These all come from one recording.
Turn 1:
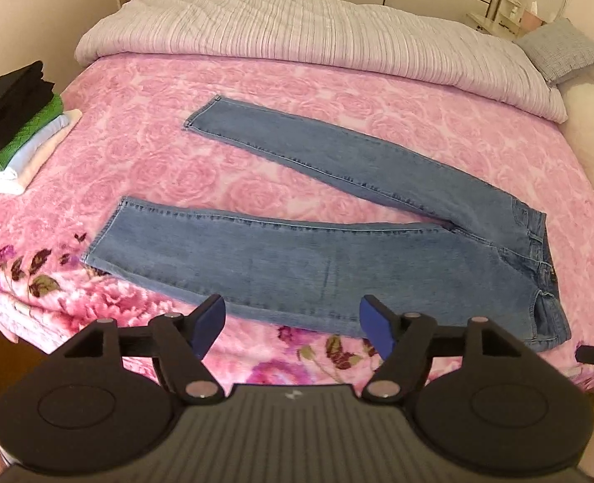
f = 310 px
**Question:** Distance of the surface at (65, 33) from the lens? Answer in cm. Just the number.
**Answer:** 120.5

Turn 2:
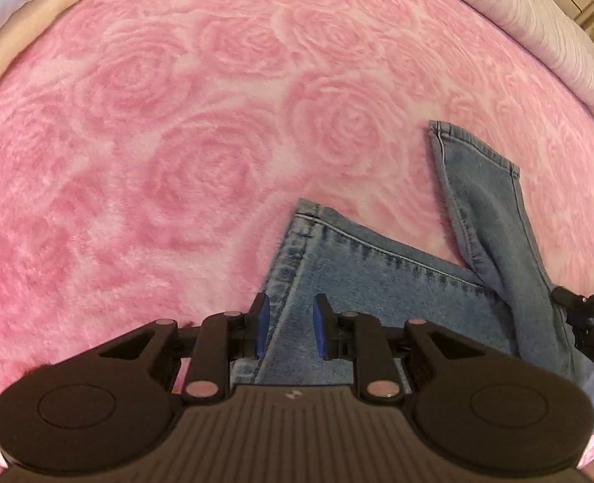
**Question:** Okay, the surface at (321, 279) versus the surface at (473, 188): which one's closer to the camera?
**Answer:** surface at (321, 279)

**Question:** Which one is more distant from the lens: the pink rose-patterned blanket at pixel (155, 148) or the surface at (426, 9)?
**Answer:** surface at (426, 9)

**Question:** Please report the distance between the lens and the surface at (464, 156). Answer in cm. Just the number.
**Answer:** 29.0

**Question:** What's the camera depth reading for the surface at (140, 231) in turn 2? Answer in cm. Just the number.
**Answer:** 18.1

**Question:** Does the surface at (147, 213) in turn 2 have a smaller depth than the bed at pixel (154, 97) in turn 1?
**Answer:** yep

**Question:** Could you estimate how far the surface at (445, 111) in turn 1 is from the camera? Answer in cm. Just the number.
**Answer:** 84.1

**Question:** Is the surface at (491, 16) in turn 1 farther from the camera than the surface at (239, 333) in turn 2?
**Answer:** yep

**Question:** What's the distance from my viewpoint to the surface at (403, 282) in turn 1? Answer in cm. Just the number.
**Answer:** 49.5

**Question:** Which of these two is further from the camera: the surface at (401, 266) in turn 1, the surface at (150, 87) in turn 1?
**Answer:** surface at (150, 87) in turn 1

